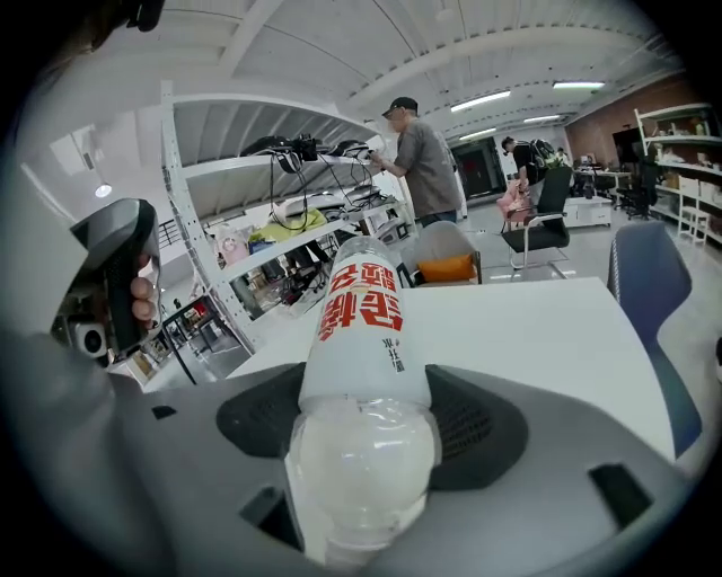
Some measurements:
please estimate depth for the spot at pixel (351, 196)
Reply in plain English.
In camera coordinates, the spot at pixel (351, 196) has a depth of 1.557 metres.
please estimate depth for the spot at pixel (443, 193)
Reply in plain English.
In camera coordinates, the spot at pixel (443, 193) has a depth of 1.046 metres.
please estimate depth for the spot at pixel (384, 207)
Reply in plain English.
In camera coordinates, the spot at pixel (384, 207) has a depth of 1.405 metres.
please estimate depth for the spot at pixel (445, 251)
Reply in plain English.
In camera coordinates, the spot at pixel (445, 251) has a depth of 1.058 metres.
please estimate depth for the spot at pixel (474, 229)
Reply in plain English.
In camera coordinates, the spot at pixel (474, 229) has a depth of 3.284 metres.
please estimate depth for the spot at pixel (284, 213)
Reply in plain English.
In camera coordinates, the spot at pixel (284, 213) has a depth of 1.044 metres.
